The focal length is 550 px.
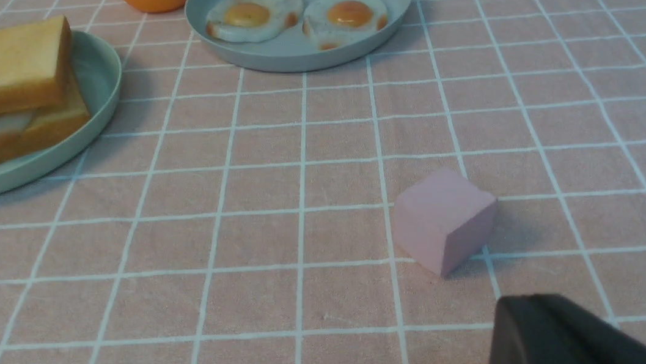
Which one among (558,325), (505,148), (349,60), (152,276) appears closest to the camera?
(558,325)

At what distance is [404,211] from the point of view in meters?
0.269

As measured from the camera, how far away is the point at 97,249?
305 millimetres

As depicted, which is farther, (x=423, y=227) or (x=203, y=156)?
(x=203, y=156)

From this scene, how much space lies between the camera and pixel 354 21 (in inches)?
18.00

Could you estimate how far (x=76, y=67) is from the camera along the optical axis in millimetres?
432

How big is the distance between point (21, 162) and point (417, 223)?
260mm

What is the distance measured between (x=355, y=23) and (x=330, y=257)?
0.236 meters

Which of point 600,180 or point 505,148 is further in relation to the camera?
point 505,148

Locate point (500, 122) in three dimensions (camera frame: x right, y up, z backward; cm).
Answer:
(11.5, 3.8, -36.3)

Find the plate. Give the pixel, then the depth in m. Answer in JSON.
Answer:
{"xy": [93, 95], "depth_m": 0.405}

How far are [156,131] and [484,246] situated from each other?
228mm

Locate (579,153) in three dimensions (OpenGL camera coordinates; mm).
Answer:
(153, 17, -337)

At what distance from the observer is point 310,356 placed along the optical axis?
25.0 cm

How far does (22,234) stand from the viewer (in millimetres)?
317

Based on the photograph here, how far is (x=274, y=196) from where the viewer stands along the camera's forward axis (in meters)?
0.327

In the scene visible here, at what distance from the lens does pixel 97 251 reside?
0.997ft

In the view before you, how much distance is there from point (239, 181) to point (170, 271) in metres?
0.073
